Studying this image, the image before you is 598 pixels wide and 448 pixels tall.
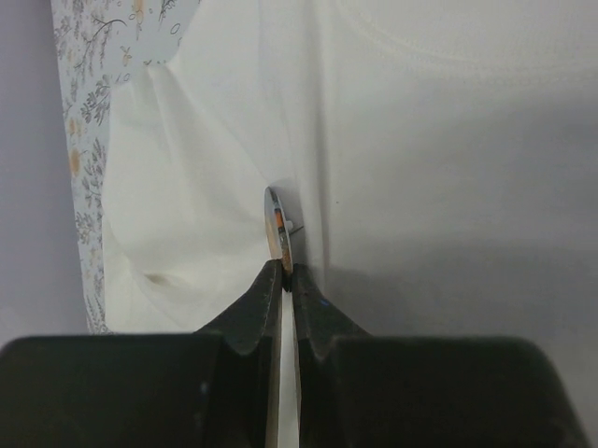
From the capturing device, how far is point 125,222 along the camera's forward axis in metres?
0.25

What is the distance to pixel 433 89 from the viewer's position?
0.11 meters

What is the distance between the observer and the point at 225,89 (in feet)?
0.60

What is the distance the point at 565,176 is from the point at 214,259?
16.7 centimetres

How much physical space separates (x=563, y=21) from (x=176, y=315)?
231 millimetres

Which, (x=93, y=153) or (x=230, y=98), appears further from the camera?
(x=93, y=153)

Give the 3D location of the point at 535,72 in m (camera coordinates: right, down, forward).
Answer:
(0.061, -0.039, 0.090)

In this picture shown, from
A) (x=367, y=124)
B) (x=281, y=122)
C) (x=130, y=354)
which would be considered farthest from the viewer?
(x=281, y=122)

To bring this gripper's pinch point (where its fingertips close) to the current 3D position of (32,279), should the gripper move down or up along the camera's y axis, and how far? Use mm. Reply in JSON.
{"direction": "down", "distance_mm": 45}

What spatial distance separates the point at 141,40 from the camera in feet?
0.81

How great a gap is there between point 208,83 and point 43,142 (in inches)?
14.27

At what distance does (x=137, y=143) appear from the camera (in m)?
0.24

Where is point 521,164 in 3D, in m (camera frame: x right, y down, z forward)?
(0.060, -0.016, 0.094)

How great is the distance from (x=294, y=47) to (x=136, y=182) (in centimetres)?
14.8

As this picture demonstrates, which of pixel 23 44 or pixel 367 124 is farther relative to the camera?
pixel 23 44

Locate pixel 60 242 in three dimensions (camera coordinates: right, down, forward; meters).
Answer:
(-0.292, 0.019, 0.458)

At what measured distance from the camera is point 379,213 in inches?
4.99

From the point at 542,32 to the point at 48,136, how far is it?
514 mm

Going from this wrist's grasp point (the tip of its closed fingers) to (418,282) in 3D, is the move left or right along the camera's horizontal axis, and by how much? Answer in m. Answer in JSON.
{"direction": "right", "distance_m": 0.042}

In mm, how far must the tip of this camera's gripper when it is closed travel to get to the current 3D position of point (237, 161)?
67

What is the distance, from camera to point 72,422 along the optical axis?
2.9 centimetres

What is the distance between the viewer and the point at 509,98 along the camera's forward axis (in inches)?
3.73

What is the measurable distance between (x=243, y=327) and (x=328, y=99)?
9.3 cm

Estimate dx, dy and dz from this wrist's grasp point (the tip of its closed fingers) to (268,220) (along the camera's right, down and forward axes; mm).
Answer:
(-9, -21, 13)

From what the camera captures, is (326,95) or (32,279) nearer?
(326,95)

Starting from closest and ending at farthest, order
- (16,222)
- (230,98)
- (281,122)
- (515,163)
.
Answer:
1. (515,163)
2. (281,122)
3. (230,98)
4. (16,222)

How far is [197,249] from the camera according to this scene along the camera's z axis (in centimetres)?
21.5
